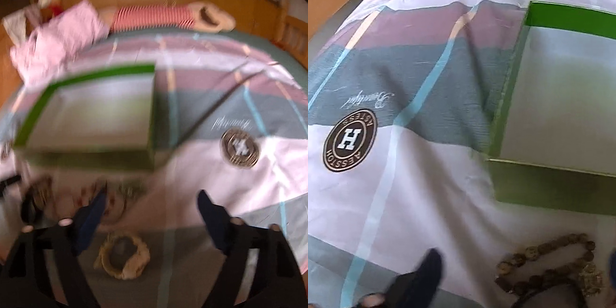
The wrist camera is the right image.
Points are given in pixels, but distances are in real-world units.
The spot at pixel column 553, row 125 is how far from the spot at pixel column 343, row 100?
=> 27.8 cm
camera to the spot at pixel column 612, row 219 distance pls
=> 17.3 cm
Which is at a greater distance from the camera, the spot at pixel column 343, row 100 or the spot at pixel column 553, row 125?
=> The spot at pixel column 343, row 100
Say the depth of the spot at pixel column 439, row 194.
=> 21.8 cm
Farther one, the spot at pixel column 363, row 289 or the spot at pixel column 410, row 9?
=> The spot at pixel column 410, row 9
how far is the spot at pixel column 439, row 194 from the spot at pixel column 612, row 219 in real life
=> 15.0 cm
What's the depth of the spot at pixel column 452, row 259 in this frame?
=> 18.8 cm
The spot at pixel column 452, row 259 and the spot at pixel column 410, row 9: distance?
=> 45.2 cm
